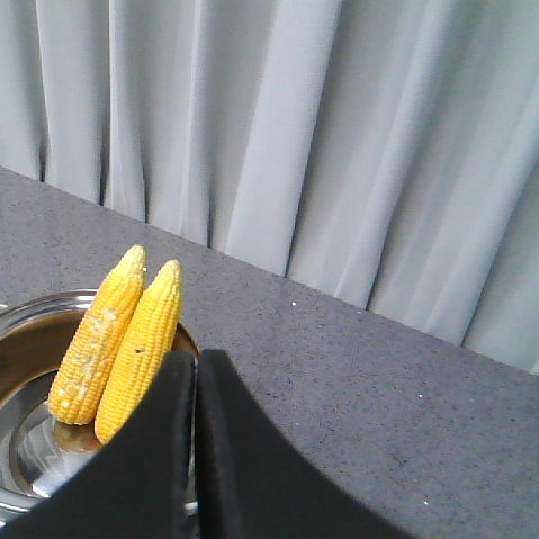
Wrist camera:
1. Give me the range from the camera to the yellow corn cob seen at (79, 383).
About 524 millimeters.
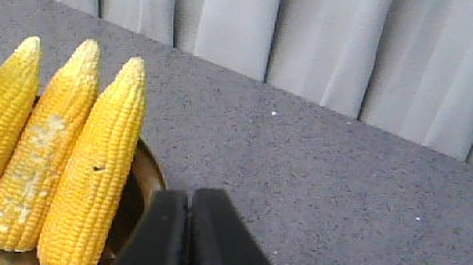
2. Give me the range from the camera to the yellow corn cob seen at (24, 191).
About 516 millimeters.
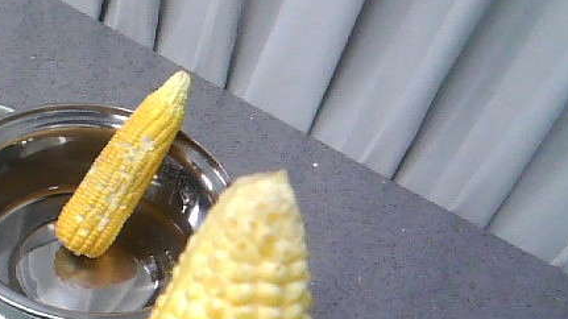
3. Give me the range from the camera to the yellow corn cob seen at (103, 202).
About 540 millimeters.
